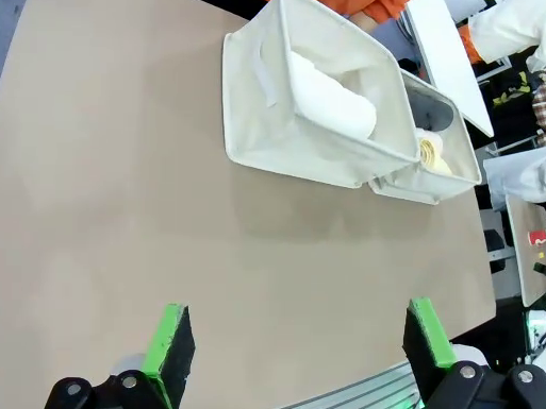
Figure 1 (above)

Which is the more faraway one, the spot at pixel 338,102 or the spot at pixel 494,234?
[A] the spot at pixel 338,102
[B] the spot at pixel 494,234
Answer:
[B]
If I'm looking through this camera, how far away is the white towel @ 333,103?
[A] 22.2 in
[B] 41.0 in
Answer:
[A]
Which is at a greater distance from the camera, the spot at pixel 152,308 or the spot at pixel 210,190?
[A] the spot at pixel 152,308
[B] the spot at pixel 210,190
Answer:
[B]
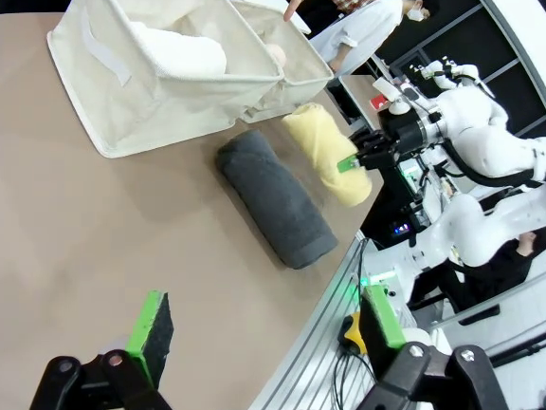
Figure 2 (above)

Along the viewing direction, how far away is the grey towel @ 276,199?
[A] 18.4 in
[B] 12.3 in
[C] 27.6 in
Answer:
[A]
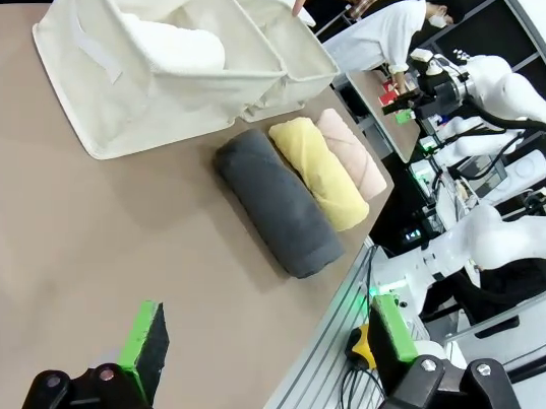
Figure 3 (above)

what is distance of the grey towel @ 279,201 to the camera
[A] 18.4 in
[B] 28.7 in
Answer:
[A]
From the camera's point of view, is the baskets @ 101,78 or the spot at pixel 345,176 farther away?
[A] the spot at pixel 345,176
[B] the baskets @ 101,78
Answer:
[A]
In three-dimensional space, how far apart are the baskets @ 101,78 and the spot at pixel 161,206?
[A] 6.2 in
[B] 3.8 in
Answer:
[A]
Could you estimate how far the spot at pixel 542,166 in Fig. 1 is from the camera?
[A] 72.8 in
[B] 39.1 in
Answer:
[A]
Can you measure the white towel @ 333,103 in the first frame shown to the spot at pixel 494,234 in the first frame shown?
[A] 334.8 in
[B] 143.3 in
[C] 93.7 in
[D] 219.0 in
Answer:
[C]
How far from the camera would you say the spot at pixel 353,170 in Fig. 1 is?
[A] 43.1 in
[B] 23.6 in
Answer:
[B]
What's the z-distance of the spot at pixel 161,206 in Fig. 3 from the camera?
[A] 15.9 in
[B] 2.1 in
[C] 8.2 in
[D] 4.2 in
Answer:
[A]
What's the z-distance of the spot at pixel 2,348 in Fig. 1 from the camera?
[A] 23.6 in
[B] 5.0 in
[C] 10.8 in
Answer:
[C]
